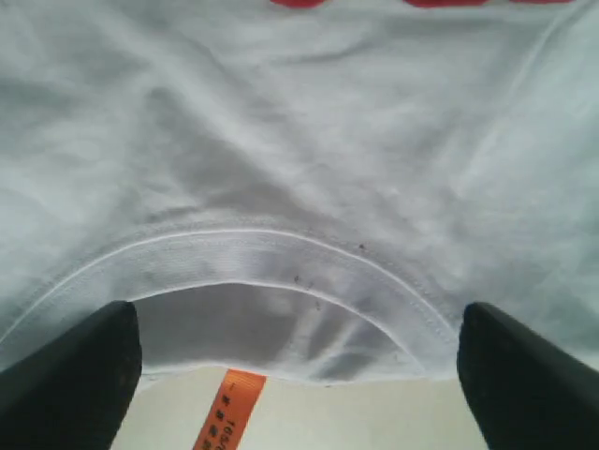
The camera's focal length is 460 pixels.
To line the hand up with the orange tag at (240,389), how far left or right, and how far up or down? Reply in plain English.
Approximately 2.1 cm to the left and 5.2 cm down.
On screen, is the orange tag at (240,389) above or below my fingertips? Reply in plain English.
In the image, the orange tag at (240,389) is below the fingertips.
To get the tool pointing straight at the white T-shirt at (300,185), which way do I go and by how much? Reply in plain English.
Adjust 0.2 cm to the right and 2.1 cm up.
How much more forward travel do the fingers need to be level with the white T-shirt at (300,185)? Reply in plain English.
5.9 cm.
